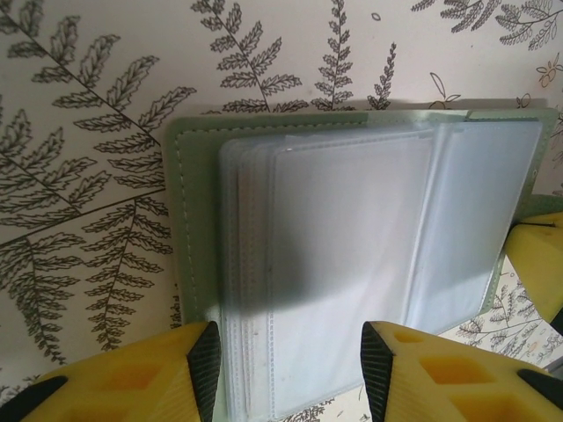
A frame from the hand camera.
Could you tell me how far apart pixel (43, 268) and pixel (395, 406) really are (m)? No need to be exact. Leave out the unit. 0.08
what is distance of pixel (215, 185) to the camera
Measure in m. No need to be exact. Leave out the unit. 0.09
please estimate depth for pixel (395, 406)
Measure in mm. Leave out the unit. 68
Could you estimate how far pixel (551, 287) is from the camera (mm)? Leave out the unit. 138
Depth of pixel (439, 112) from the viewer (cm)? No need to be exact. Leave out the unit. 12
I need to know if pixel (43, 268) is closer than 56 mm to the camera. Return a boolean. false
